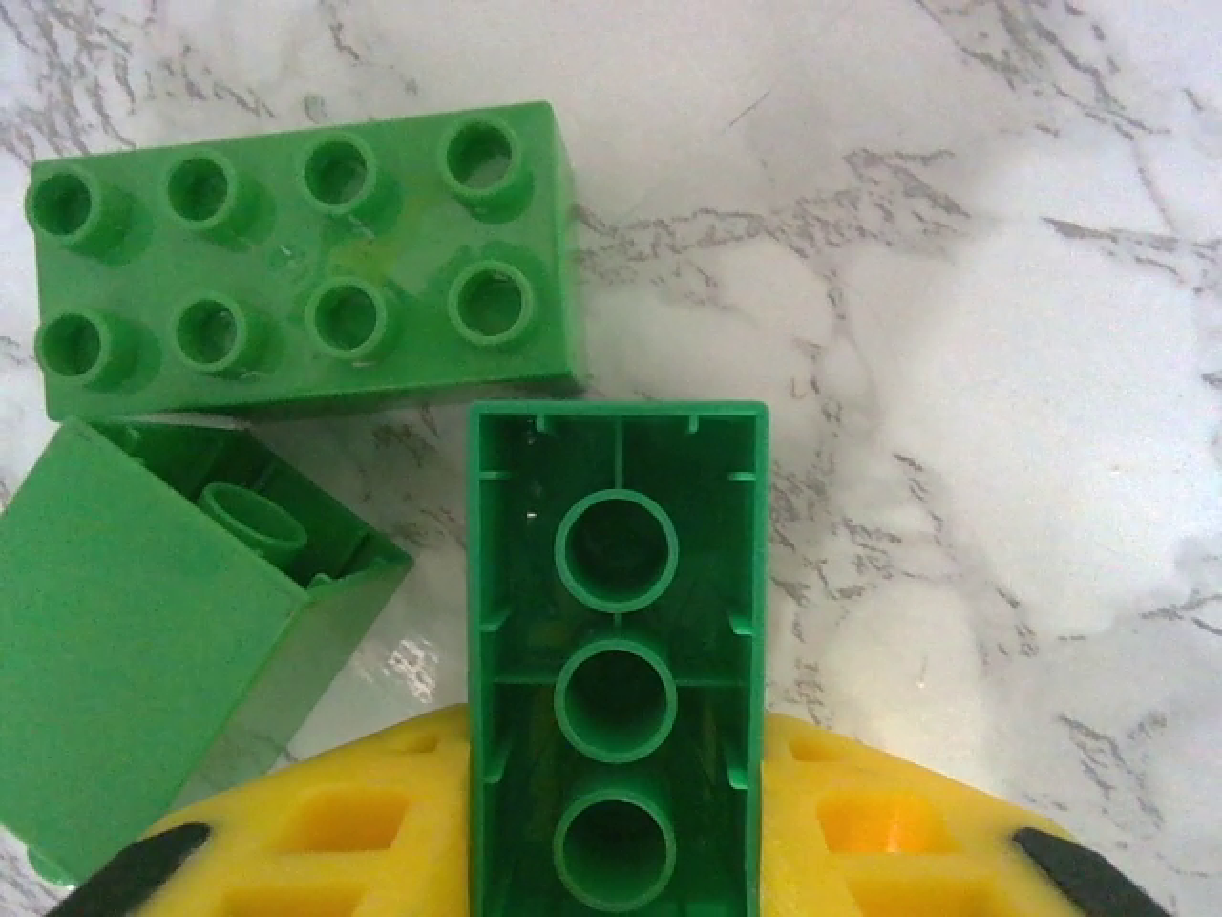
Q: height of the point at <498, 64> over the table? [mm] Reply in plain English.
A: The point at <498, 64> is 0 mm above the table.
